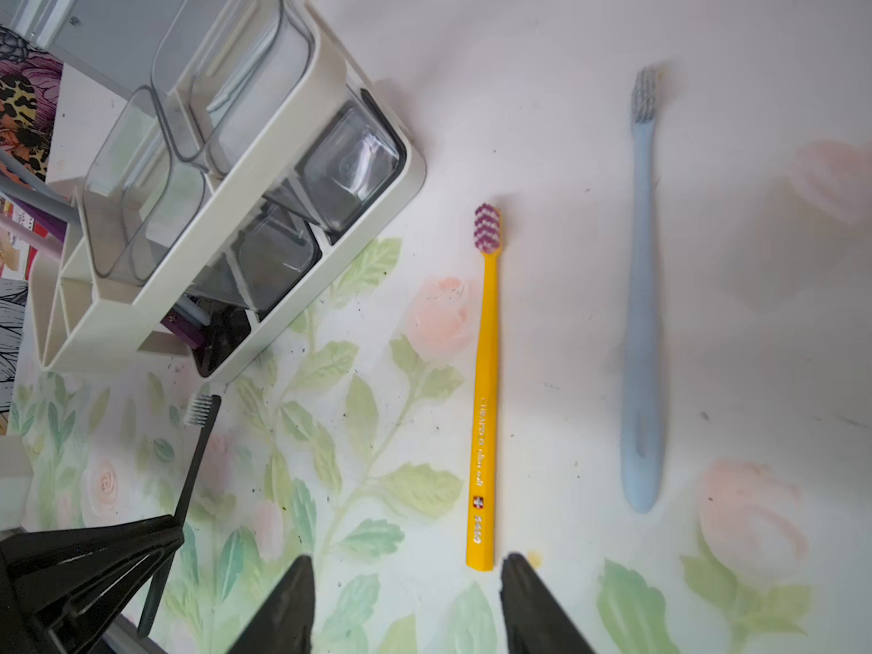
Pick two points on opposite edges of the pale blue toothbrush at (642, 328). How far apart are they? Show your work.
Physical span ≈ 19.0 cm
Opposite edges: (642, 70), (642, 512)
Apparent span = 512 − 70 = 442 px
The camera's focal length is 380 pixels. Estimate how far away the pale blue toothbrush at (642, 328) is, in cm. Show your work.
Distance from the camera = focal length × physical span / apparent span = 380 × 19.0 / 442 = 16.3 cm
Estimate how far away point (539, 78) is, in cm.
21.1
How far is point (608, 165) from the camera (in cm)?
19.0
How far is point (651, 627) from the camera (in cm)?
16.5
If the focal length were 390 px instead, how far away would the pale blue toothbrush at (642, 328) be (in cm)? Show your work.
Distance from the camera = focal length × physical span / apparent span = 390 × 19.0 / 442 = 16.8 cm
